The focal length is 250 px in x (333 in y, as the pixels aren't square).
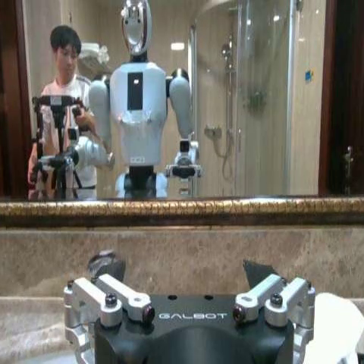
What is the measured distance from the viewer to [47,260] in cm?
54.3

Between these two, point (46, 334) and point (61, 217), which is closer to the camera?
point (46, 334)

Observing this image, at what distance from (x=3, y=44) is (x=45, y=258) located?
1.67 m

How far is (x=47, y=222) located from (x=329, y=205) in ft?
2.01

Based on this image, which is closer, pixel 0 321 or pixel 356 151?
pixel 0 321

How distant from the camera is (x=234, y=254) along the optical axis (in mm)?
545

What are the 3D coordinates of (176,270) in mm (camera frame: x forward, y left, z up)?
(548, 13, -148)

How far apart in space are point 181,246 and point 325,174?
1658mm

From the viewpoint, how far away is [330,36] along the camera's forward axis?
169.6 centimetres

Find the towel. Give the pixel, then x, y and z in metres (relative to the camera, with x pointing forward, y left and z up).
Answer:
[333, 330], at (0.309, -0.187, -0.139)

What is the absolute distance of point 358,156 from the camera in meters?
1.56

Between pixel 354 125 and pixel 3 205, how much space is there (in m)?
1.84

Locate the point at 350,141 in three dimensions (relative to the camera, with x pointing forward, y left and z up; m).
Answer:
(1.618, -1.076, 0.191)

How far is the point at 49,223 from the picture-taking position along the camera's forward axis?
0.54 metres

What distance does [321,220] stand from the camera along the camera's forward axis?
0.54 metres

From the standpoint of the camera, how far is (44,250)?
21.29 inches

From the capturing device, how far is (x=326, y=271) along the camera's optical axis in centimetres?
55.1
